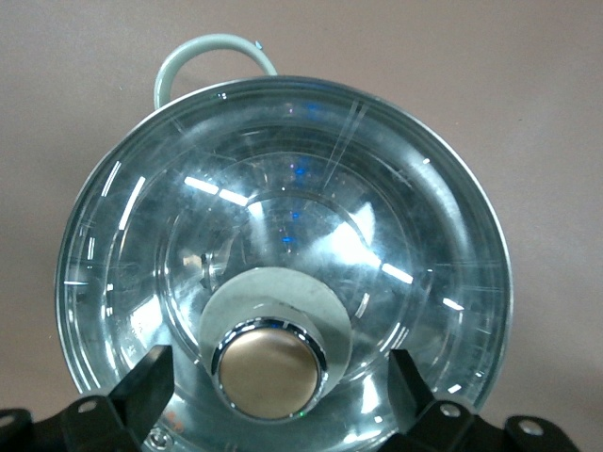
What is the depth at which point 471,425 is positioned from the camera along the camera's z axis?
0.327 feet

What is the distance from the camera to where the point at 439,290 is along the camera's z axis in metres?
0.199

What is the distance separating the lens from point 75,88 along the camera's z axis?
1.023ft

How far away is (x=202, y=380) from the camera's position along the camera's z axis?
0.208 meters

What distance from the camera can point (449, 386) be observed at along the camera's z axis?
0.197 metres

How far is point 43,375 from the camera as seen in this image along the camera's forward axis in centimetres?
34.2

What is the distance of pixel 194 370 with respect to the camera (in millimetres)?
212

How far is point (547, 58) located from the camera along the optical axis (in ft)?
1.019

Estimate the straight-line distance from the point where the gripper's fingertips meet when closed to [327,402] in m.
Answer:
0.060

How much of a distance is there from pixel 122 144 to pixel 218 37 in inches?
2.93

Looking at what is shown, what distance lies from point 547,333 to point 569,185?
0.138m

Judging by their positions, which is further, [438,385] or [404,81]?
[404,81]

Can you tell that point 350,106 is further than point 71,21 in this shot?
No

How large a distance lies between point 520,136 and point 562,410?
0.864ft

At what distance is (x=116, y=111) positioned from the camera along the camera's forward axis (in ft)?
1.031

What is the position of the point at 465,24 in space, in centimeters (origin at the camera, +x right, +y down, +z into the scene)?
(13.7, -17.4, 30.7)

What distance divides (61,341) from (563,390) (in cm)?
41.6

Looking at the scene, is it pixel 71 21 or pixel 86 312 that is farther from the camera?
pixel 71 21

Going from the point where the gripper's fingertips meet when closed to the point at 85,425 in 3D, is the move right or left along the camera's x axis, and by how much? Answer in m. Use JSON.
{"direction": "left", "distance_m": 0.047}

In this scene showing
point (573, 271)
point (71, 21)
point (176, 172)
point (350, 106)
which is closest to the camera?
point (350, 106)

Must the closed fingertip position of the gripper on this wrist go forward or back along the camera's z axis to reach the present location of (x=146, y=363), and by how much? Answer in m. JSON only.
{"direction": "back", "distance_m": 0.033}

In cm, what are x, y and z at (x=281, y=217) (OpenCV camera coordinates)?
(-1.3, -0.7, 21.1)

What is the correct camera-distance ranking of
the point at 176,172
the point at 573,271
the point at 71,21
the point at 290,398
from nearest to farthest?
the point at 290,398
the point at 176,172
the point at 71,21
the point at 573,271

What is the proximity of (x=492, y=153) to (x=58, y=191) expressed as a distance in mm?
385

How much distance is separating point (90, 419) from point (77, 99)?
304 mm

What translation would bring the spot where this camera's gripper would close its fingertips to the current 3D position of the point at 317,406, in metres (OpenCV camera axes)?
(0.018, 0.038, 0.042)

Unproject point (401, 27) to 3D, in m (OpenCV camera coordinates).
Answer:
(0.083, -0.172, 0.307)
